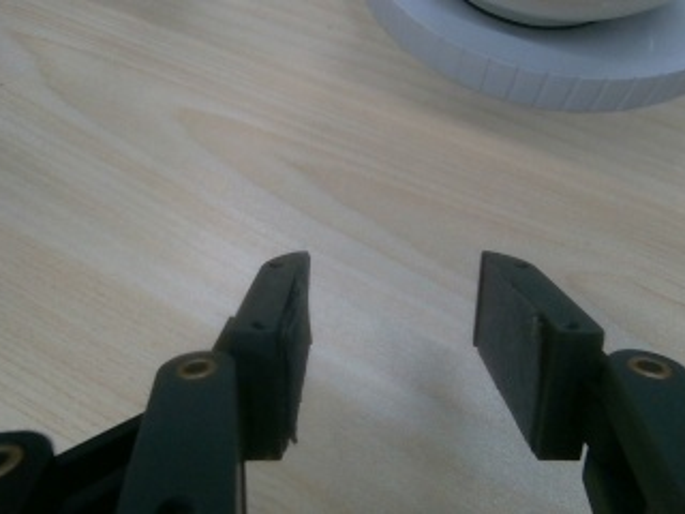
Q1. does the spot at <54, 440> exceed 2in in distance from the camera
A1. yes

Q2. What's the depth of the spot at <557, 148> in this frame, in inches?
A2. Its depth is about 6.3in.

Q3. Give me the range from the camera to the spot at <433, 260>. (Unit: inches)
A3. The spot at <433, 260> sits about 5.6in away.

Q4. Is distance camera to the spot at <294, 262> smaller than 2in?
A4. no

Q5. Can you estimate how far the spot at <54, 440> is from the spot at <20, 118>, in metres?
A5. About 0.115m.

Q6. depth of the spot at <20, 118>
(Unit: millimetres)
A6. About 168mm.

